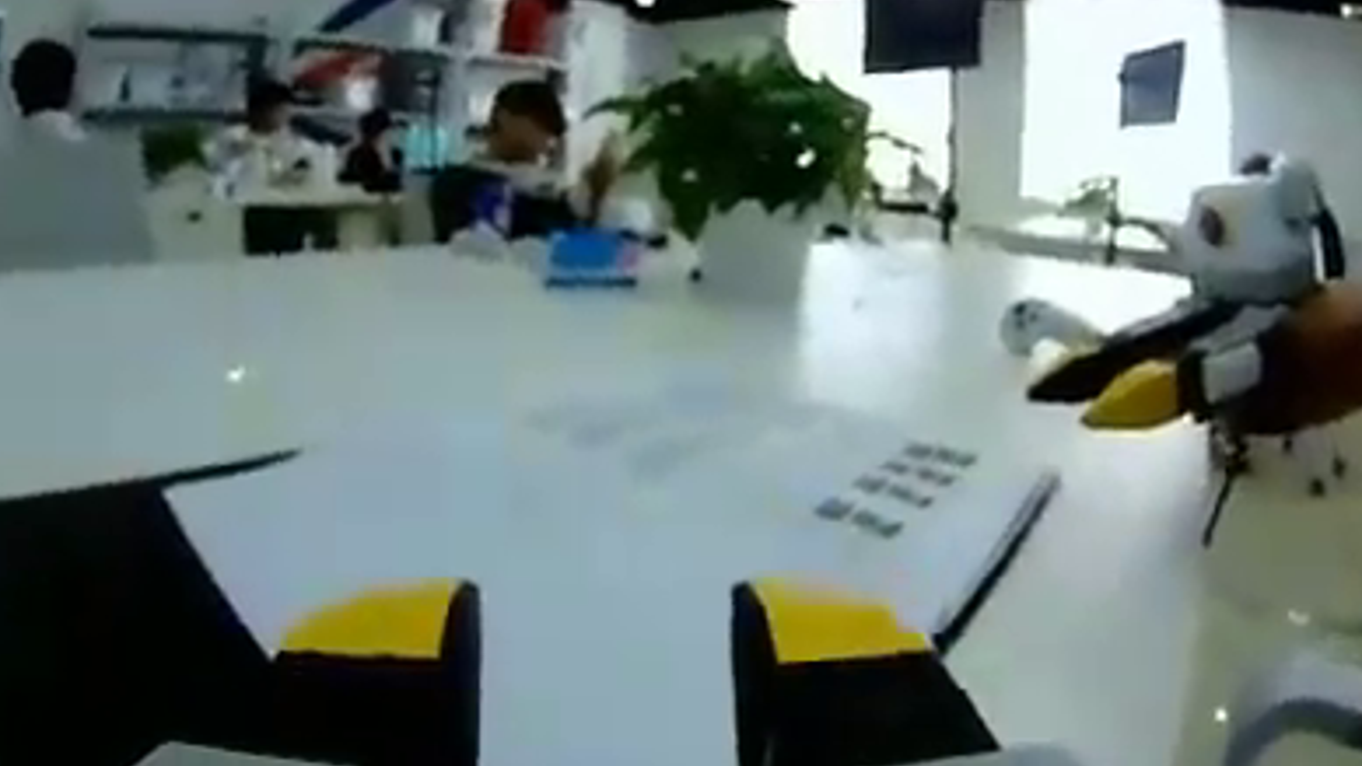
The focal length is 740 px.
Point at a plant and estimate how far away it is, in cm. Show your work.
Position in the image: (744, 141)
Edge pixels: (628, 159), (871, 125)
Apparent span = √((871 − 628)² + (159 − 125)²) = 245 px
True span ≈ 29.0 cm
Distance = focal length × true span / apparent span = 740 × 29.0 / 245 = 87.6 cm
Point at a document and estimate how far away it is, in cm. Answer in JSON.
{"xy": [596, 526], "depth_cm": 31.5}
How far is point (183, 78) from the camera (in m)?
4.388
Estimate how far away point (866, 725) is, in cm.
6.6
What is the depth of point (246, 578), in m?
0.249
